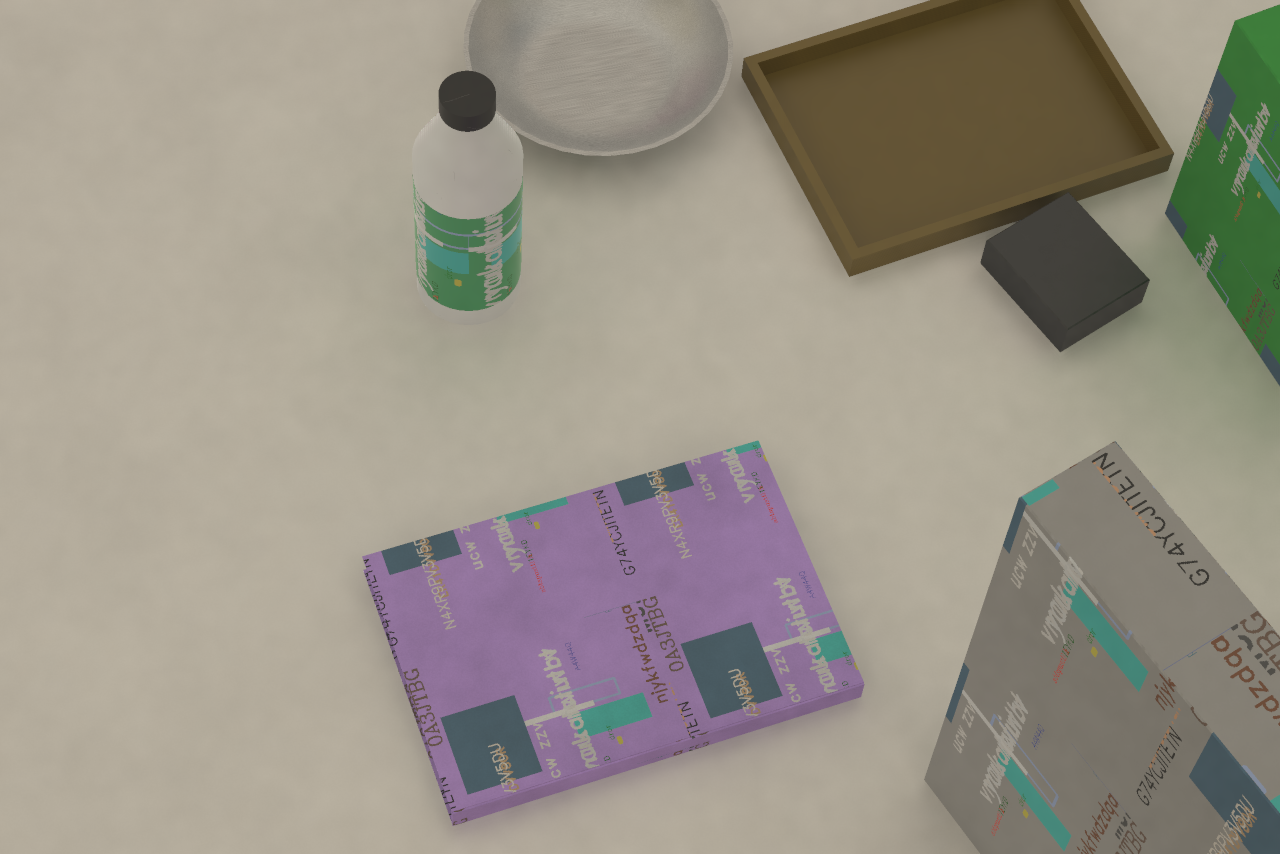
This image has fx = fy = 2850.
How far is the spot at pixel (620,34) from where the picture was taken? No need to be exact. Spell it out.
One hundred seventy-three centimetres
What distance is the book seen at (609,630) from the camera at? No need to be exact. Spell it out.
One hundred fifty-one centimetres
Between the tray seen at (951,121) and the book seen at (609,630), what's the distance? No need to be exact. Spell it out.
Forty-one centimetres
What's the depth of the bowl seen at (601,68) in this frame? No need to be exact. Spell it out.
One hundred seventy-two centimetres
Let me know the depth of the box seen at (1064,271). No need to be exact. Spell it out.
One hundred sixty-three centimetres
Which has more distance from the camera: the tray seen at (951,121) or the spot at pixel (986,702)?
The tray seen at (951,121)
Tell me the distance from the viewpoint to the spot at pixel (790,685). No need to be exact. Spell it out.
One hundred fifty centimetres
